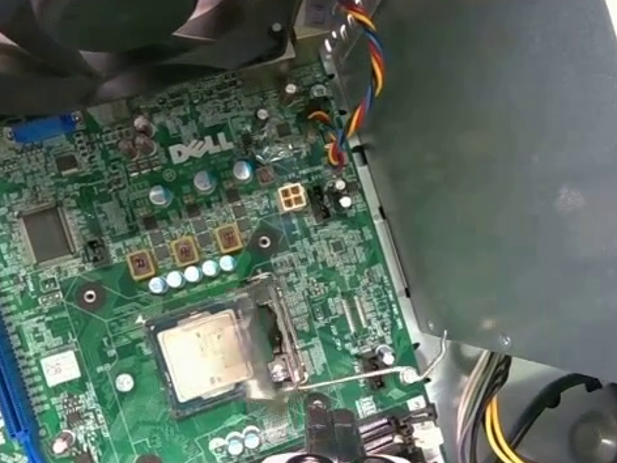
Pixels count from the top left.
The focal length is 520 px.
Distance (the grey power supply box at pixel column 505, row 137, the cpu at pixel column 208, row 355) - 13.9 cm.
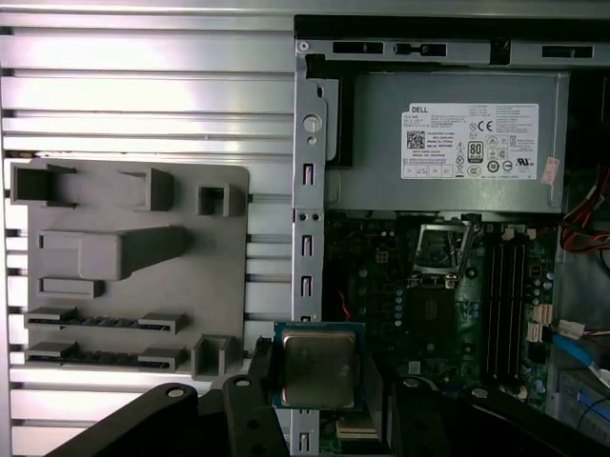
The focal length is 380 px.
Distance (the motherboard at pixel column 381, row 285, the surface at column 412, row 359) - 8.0 cm.
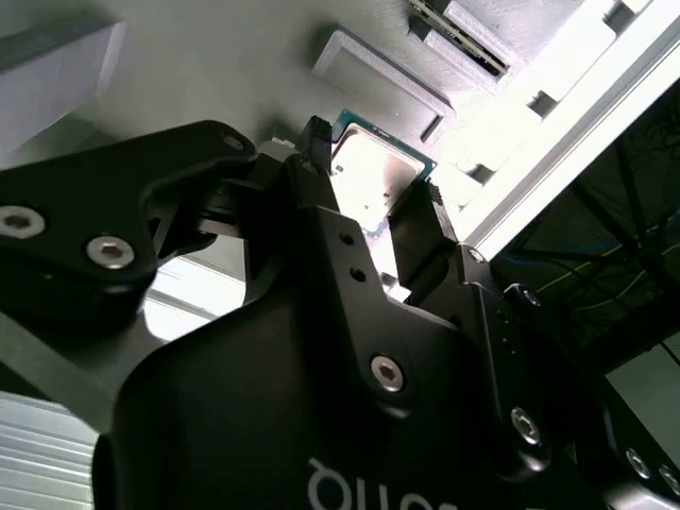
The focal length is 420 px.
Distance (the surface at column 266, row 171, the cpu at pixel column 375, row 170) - 4.7 cm.
